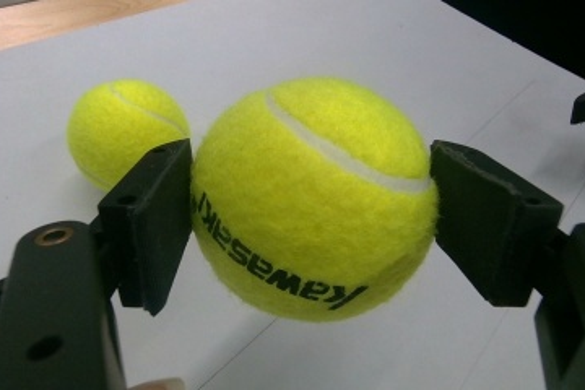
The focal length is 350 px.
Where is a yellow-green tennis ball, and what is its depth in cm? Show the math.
Position in the image: (129, 119)
Opposite edges: (73, 156), (167, 94)
Apparent size = √((167 − 73)² + (156 − 94)²) = 113 px
Physical size ≈ 5.9 cm
Depth = focal length × physical size / apparent size = 350 × 5.9 / 113 = 18.3 cm
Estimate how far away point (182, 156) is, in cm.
10.1
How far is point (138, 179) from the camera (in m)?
0.085
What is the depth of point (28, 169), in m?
0.221
